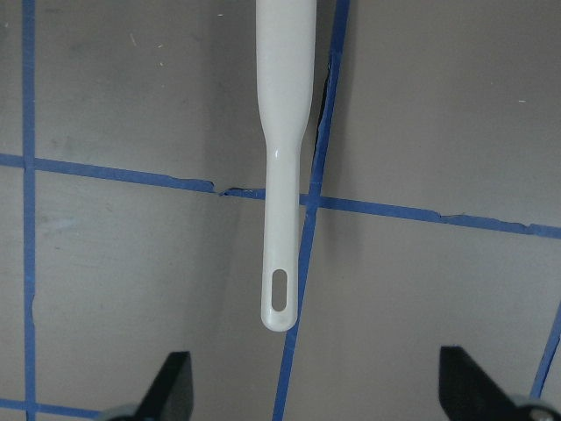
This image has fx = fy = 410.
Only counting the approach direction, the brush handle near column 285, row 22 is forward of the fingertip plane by 12 cm.
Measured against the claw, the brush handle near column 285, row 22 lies left.
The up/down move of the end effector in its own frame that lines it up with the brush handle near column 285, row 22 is 17 cm up.
